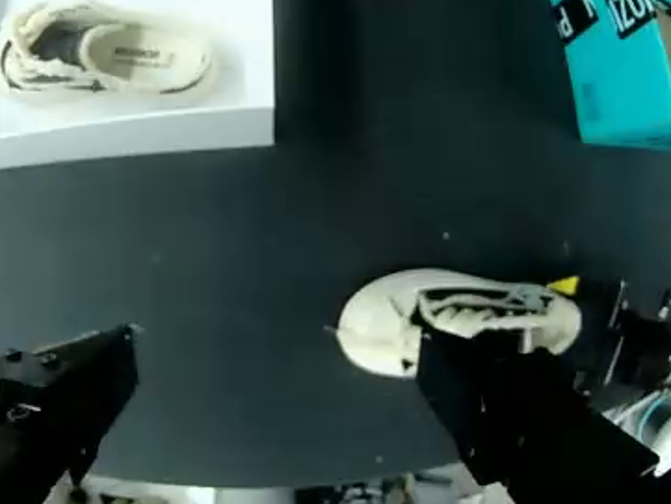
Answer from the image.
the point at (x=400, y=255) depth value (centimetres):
38.3
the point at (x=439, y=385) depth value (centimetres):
10.0
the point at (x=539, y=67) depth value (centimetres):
39.0
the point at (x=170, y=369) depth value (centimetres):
36.0
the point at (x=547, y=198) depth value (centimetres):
40.6
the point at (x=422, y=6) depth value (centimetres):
35.9
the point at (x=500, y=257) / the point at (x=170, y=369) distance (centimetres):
36.2
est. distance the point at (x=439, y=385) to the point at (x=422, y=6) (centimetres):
40.0
